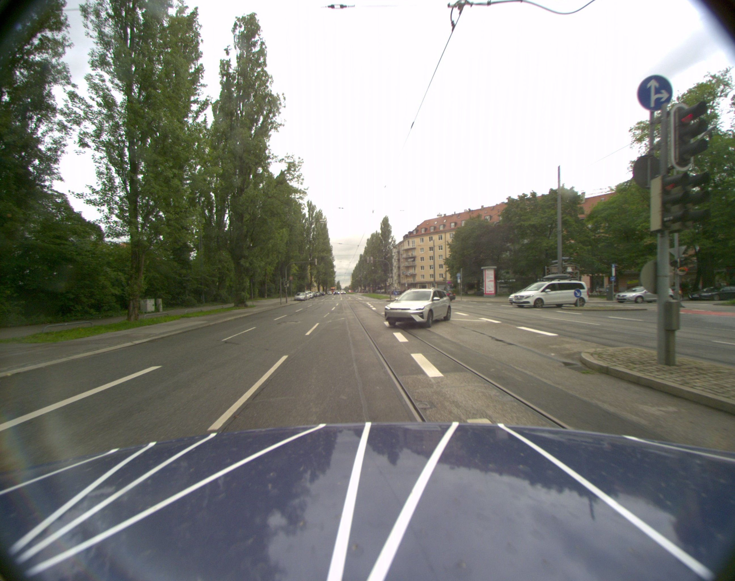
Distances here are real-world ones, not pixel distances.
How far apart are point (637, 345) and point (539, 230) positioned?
34.7 meters

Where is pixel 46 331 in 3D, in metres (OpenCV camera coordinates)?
(-15.33, 1.82, 12.29)

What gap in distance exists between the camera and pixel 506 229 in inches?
1457

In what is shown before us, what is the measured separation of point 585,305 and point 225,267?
35198mm

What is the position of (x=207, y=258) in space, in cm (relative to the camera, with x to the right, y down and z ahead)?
(-1980, -422, 3168)

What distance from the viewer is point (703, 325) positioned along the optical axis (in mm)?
9867

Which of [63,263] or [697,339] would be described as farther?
[63,263]

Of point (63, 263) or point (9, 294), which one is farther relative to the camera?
point (63, 263)

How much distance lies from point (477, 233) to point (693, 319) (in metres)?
32.4

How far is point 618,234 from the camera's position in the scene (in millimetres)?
34979

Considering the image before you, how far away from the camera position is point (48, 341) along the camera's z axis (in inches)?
387

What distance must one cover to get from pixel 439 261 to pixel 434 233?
837 cm

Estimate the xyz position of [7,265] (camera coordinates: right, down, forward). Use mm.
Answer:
(-17415, -1336, 12437)

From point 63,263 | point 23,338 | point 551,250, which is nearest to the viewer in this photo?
point 23,338

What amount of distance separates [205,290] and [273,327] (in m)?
21.1

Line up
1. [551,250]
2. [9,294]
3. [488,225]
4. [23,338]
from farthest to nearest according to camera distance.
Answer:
[488,225] → [551,250] → [9,294] → [23,338]

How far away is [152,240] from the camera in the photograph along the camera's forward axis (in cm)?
1324

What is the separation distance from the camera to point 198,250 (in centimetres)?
3378

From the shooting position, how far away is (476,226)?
45383mm

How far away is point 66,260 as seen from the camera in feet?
45.0

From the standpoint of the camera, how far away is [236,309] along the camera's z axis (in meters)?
22.9

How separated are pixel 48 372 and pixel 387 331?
922 cm

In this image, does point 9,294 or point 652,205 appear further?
point 9,294
